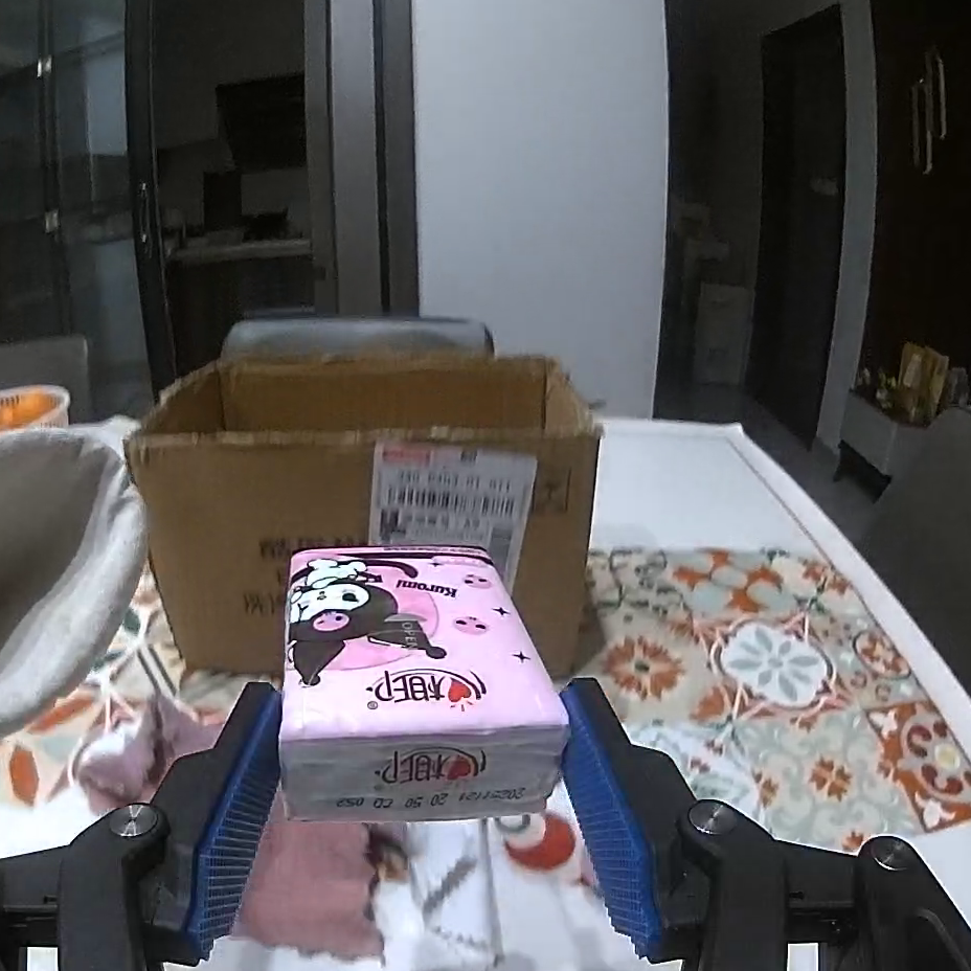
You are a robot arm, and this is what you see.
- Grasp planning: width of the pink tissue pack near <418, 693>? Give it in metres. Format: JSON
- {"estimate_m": 0.048}
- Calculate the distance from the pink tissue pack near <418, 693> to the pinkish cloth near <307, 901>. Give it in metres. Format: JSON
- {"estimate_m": 0.173}
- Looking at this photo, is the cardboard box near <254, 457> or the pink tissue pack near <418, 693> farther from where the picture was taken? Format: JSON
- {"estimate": "cardboard box"}
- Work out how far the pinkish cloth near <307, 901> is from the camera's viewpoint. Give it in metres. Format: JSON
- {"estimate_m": 0.225}
